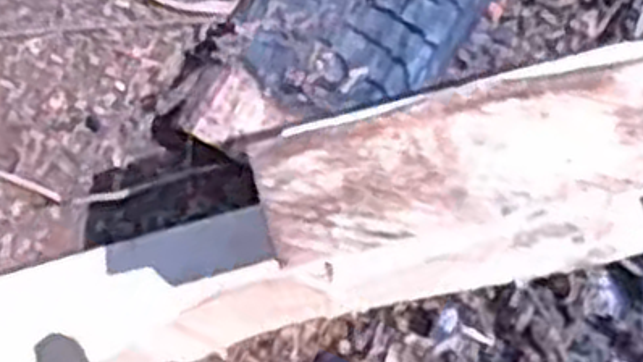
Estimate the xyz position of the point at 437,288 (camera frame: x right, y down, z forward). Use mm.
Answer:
(73, 68, 784)

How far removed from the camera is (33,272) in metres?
0.780

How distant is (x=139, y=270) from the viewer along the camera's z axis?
77.9 cm

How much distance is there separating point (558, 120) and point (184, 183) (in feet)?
0.852

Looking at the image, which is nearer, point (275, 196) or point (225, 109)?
point (275, 196)

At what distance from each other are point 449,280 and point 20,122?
0.302 meters

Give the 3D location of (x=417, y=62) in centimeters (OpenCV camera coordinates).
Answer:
(6.2, -7.7, 79.1)

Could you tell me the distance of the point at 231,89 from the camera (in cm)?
78.5

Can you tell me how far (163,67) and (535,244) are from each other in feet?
0.893

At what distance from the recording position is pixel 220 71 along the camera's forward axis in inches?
31.22

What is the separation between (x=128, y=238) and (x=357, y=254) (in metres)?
0.223

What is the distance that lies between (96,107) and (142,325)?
0.509 feet

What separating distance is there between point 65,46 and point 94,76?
2.8 cm

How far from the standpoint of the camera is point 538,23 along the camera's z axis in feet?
2.741

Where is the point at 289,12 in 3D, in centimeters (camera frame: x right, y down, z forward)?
(-2.1, -11.1, 80.6)

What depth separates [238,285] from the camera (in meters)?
0.769

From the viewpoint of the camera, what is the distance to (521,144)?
657mm

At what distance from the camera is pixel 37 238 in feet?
2.656

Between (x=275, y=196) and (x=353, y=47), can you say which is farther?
(x=353, y=47)

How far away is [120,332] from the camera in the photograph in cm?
76.6
